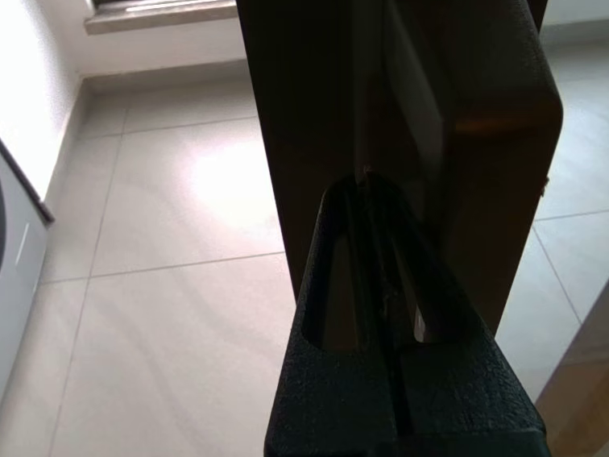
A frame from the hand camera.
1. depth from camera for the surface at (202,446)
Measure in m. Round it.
1.1 metres
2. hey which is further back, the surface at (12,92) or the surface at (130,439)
The surface at (12,92)
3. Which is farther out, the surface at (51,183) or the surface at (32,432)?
The surface at (51,183)
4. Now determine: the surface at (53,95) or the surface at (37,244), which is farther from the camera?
The surface at (53,95)
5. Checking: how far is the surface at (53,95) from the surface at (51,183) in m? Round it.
0.3 metres
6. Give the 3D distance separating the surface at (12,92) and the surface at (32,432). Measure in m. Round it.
0.9 metres
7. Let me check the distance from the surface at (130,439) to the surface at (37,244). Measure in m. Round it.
0.6 metres
